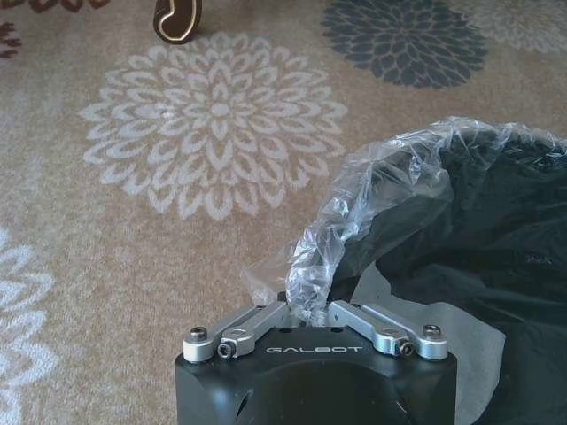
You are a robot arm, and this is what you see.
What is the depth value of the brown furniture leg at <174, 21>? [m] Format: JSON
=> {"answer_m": 0.655}
